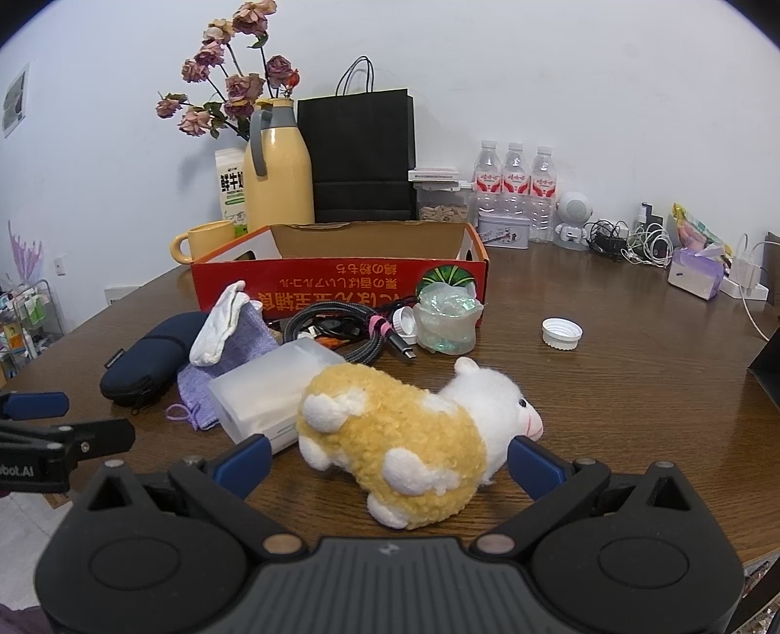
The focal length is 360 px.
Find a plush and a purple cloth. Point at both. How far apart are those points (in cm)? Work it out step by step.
Plush: pixel (420, 452), depth ≈ 14.5 cm
Purple cloth: pixel (253, 340), depth ≈ 27.4 cm
Offset across the image ≈ 13.2 cm
Depth offset = 27.4 − 14.5 = 12.9 cm
Total distance = √(offset across the image² + depth offset²) = √(13.2² + 12.9²) = 18.5 cm
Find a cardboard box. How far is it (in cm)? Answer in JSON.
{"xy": [291, 267], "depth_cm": 34.9}
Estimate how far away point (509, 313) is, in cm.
40.1
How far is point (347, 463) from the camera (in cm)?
16.9
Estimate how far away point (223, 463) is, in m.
0.097
